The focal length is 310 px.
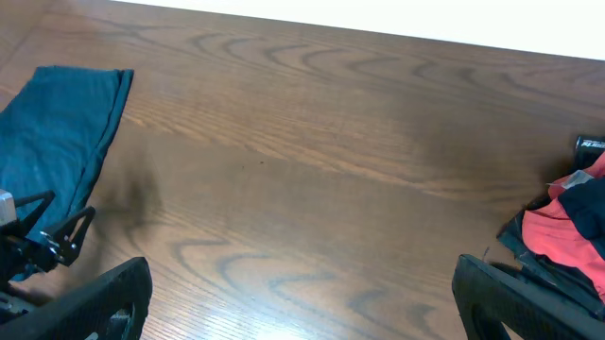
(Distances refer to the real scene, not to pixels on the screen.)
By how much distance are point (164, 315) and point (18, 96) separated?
2.256 ft

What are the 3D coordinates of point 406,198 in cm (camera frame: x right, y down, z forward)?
(18.8, 5.4, 54.1)

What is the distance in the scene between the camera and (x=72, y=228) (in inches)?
18.59

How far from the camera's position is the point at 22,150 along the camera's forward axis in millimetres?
701

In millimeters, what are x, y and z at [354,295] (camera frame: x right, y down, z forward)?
(88, 205, 495)

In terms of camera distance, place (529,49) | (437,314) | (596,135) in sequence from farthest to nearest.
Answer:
(529,49) → (596,135) → (437,314)

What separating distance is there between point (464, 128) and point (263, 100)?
15.95 inches

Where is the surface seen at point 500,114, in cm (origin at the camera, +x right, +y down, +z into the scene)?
(38.0, -10.1, 57.5)

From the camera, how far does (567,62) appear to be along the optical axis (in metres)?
0.596

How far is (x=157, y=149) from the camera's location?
653 millimetres

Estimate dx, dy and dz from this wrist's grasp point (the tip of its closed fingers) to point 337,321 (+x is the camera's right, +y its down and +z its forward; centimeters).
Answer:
(6.1, 20.8, 38.9)

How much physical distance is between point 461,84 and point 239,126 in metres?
0.459

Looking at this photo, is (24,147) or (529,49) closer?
(529,49)

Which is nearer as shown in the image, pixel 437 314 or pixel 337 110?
pixel 437 314

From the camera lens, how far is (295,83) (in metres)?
0.668

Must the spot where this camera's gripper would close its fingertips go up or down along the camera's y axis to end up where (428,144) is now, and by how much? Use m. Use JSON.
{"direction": "up", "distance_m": 0.079}

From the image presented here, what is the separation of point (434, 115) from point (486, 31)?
20.8 cm

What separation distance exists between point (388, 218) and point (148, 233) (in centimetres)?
44.6

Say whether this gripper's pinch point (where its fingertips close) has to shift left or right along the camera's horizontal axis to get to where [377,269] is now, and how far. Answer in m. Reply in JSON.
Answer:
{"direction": "right", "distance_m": 0.129}

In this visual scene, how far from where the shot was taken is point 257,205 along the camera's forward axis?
0.575m

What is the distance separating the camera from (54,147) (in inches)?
26.72

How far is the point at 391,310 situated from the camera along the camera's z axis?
0.479m

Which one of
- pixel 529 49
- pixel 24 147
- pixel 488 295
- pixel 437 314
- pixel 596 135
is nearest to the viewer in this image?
pixel 488 295

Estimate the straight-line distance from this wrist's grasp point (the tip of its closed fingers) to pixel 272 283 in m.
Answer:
0.456

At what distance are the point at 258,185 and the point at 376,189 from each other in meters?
0.221

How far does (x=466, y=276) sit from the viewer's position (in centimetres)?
8.8

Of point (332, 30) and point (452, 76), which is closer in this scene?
point (452, 76)
